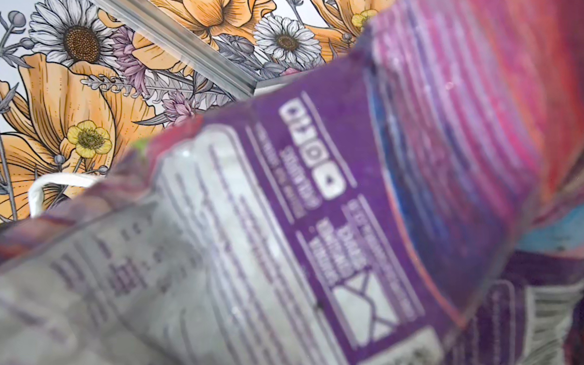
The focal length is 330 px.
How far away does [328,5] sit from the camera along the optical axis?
0.47 metres

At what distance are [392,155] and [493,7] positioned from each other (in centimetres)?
3.1

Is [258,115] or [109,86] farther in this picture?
[109,86]

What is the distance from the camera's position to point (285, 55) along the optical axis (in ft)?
2.03

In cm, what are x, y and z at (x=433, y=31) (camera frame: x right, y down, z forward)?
(2.7, -2.6, 6.4)

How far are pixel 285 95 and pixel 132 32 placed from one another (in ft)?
2.10

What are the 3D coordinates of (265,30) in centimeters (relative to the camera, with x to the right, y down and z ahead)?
(-4.3, -23.2, 57.0)

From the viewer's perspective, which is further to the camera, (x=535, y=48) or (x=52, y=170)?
(x=52, y=170)

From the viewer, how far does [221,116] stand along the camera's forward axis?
2.59 inches

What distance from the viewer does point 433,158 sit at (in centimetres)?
6.2

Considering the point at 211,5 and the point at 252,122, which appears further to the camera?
the point at 211,5

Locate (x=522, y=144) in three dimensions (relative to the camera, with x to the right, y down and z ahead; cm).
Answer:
(4.1, -0.6, 6.0)

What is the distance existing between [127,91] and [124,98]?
0.01 meters

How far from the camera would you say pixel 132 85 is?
1.986 ft

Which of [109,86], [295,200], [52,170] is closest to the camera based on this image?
[295,200]

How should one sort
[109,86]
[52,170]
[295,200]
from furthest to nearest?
[109,86]
[52,170]
[295,200]

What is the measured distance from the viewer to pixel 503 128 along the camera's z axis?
0.06m

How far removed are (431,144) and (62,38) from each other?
0.64 meters

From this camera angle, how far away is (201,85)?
696 millimetres

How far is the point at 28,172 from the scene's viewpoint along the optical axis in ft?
1.69

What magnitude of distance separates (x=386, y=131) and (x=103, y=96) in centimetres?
62.4

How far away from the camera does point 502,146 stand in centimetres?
6.0

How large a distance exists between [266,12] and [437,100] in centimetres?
52.0
